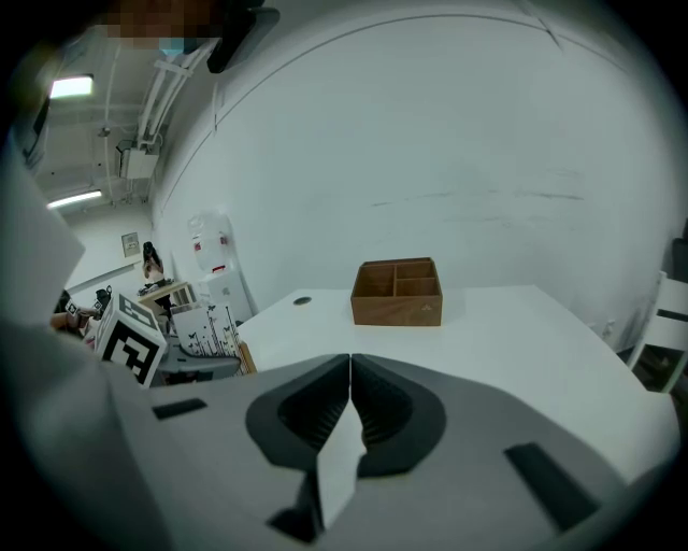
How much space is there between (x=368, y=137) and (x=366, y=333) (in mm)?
768

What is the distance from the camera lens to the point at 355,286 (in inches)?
15.50

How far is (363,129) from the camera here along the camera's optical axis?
0.579m

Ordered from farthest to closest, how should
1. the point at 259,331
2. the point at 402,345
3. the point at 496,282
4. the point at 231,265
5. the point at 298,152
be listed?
the point at 231,265, the point at 298,152, the point at 496,282, the point at 259,331, the point at 402,345

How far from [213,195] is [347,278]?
1.394 m

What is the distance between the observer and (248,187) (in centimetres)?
91.6

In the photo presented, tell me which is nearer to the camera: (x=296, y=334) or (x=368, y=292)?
(x=296, y=334)

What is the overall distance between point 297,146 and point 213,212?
851 millimetres

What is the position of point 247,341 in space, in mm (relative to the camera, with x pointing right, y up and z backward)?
(-259, -173, -368)

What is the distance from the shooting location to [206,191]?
3.704ft

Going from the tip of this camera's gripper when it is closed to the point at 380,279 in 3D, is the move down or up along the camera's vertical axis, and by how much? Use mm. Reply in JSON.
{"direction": "up", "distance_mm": 41}

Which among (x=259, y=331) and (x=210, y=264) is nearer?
(x=259, y=331)

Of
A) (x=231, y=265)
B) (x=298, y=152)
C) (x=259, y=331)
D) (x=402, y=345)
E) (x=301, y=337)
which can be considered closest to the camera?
(x=402, y=345)

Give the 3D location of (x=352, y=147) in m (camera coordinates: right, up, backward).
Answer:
(0.021, 0.570, -0.625)

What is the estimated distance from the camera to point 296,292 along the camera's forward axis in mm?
685

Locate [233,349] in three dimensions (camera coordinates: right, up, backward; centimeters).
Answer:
(-18.9, -12.3, -22.5)

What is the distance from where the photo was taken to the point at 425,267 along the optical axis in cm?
39.8

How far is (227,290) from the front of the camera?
1088mm

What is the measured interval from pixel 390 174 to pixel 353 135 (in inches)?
10.40

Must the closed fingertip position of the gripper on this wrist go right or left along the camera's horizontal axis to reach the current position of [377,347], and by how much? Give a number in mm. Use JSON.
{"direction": "right", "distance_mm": 67}

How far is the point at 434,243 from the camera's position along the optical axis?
2.049ft

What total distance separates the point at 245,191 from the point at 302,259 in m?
0.655

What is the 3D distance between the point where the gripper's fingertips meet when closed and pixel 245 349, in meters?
0.216

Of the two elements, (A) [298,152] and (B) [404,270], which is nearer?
(B) [404,270]

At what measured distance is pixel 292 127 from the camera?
685 millimetres

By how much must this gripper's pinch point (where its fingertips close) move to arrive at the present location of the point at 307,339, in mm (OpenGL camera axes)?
(-84, -97, -251)

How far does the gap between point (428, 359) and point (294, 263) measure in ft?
2.808
